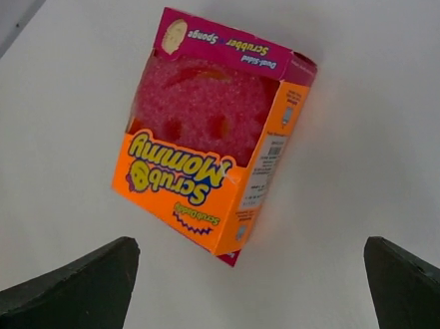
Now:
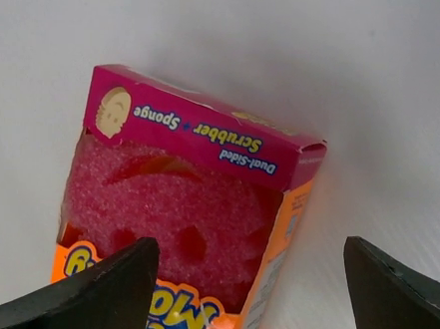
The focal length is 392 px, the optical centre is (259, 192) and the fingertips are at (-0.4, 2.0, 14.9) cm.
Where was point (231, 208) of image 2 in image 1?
[246, 96]
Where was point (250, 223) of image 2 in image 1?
[258, 106]
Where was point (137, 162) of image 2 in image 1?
[186, 70]
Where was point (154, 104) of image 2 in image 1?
[202, 28]
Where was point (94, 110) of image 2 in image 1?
[161, 35]
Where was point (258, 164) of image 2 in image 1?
[265, 62]
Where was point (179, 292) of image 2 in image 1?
[206, 157]
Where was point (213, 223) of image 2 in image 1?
[233, 108]
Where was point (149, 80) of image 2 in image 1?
[199, 16]
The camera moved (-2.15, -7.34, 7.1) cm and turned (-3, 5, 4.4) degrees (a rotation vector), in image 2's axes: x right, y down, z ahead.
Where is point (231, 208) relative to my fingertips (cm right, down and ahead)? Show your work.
Match in image 1: (246, 96)
Lens distortion: small
With the camera's turn undone = (246, 96) rotated by (3, -5, -4.4) degrees = (203, 76)
Shift in y = 76 - 208 = -132 px
Pixels from centre = 76 - 192 = -116 px
Depth = (focal length × move down - pixels from centre × move ahead) / shift = (392 × (-7.34) - (-116) × 7.1) / (-132) = (-2877.28 - (-823.6)) / (-132) = -2053.68 / (-132) = 15.6 cm
Right of the camera = (x - centre x) × depth / focal length = (231 - 259) × 15.6 / 392 = -1.1 cm
Down from the camera = (y - centre y) × depth / focal length = (208 - 192) × 15.6 / 392 = 0.6 cm
Offset = (right, down, depth) - fingertips = (-1.1, 0.6, 15.6) - (-0.4, 2.0, 14.9) = (-0.7, -1.4, 0.7) cm
Between the fingers? no
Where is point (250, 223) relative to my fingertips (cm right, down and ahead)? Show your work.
Match in image 1: (258, 106)
Lens distortion: small
With the camera's turn undone = (258, 106) rotated by (3, -5, -4.4) degrees = (216, 85)
Shift in y = 85 - 223 = -138 px
Pixels from centre = 85 - 192 = -107 px
Depth = (focal length × move down - pixels from centre × move ahead) / shift = (392 × (-7.34) - (-107) × 7.1) / (-138) = (-2877.28 - (-759.7)) / (-138) = -2117.58 / (-138) = 15.3 cm
Right of the camera = (x - centre x) × depth / focal length = (250 - 259) × 15.3 / 392 = -0.4 cm
Down from the camera = (y - centre y) × depth / focal length = (223 - 192) × 15.3 / 392 = 1.2 cm
Offset = (right, down, depth) - fingertips = (-0.4, 1.2, 15.3) - (-0.4, 2.0, 14.9) = (0.0, -0.8, 0.4) cm
Between the fingers? maybe
